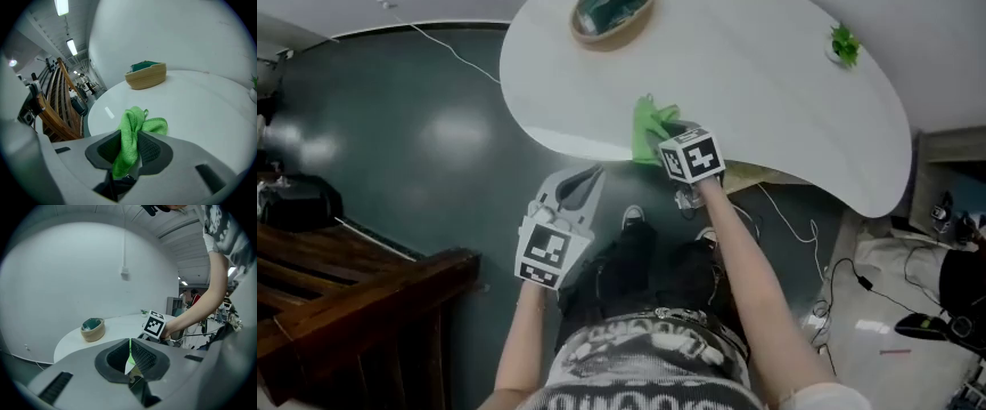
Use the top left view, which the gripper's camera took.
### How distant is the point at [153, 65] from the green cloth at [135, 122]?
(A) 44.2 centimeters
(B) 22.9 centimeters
B

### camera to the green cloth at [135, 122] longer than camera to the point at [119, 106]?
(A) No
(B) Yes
A

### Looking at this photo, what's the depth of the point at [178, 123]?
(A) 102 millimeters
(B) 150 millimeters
A

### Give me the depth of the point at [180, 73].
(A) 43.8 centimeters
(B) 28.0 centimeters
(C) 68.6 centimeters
B

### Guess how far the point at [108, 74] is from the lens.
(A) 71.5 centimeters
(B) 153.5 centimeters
B

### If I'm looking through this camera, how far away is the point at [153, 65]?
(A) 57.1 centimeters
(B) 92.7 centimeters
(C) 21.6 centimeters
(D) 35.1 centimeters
C

